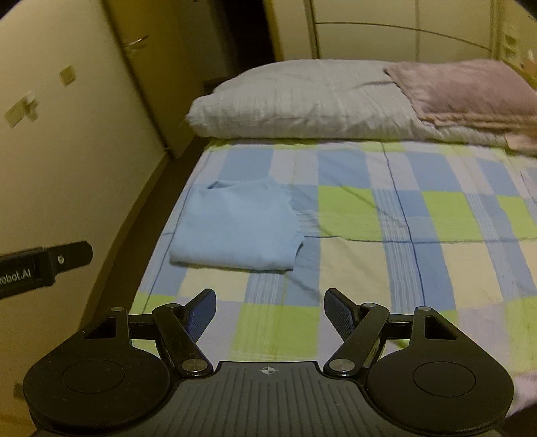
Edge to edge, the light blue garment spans 0.281m.
